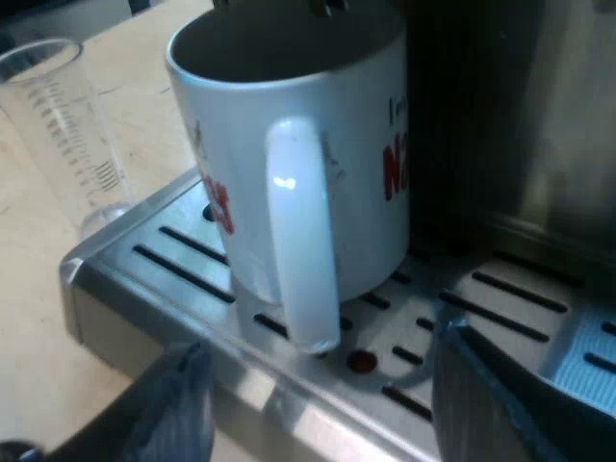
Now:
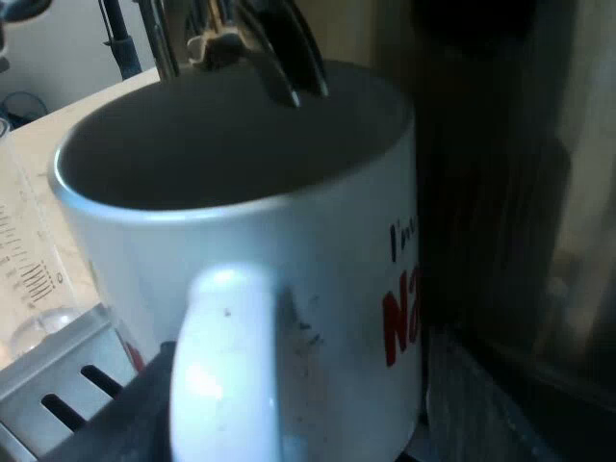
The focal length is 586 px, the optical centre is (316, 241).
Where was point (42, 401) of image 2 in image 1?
[133, 249]
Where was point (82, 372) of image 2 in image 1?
[160, 230]
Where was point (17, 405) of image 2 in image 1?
[114, 253]
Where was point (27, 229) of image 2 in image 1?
[94, 134]
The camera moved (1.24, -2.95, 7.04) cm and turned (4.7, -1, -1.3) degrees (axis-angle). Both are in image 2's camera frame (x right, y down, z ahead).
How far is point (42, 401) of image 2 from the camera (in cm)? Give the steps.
Match in image 1: (133, 249)
Lens distortion: small
With the camera's turn undone = (133, 249) rotated by (-4.7, 1, 1.3) degrees = (143, 293)
Shift in y = 293 - 401 = -108 px
Pixels from centre = 293 - 241 = 52 px
Depth = (focal length × move down - pixels from centre × move ahead) / shift = (586 × (-2.95) - 52 × 7.04) / (-108) = (-1728.7 - 366.08) / (-108) = -2094.78 / (-108) = 19.4 cm
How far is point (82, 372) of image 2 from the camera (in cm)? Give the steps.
Match in image 1: (160, 230)
Lens distortion: small
With the camera's turn undone = (160, 230) rotated by (-4.7, 1, 1.3) degrees = (170, 275)
Shift in y = 275 - 372 = -97 px
Pixels from centre = 275 - 241 = 34 px
Depth = (focal length × move down - pixels from centre × move ahead) / shift = (586 × (-2.95) - 34 × 7.04) / (-97) = (-1728.7 - 239.36) / (-97) = -1968.06 / (-97) = 20.3 cm
